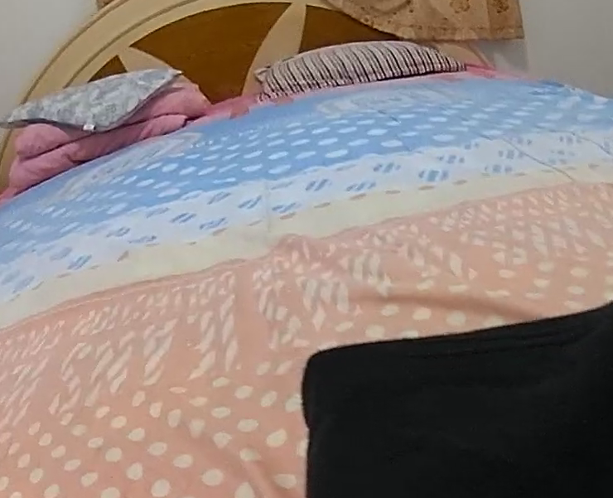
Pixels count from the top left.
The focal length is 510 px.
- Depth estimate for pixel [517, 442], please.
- Roughly 11.7 cm from the viewpoint.
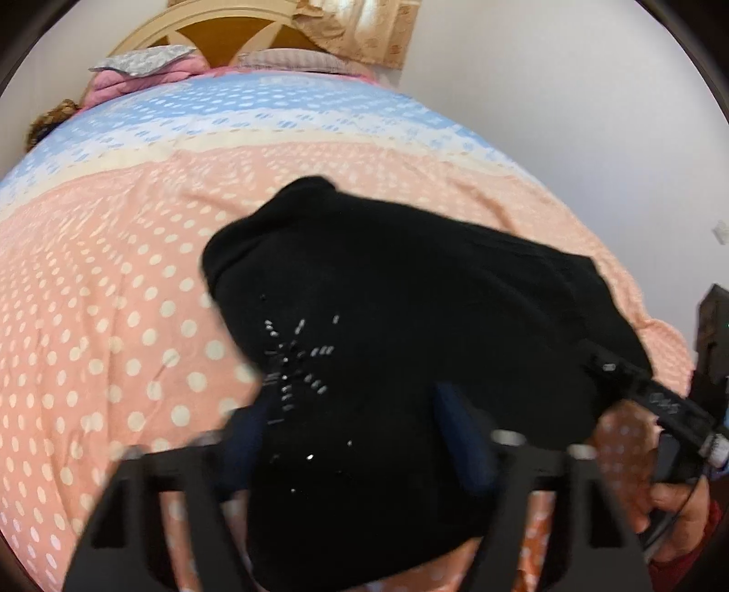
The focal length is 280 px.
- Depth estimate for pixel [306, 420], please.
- Roughly 10.5 cm from the viewpoint.
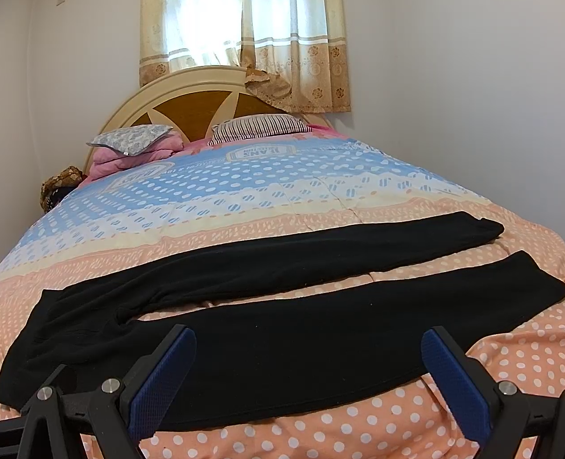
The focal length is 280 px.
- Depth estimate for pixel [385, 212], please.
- Roughly 55.0 cm from the viewpoint.
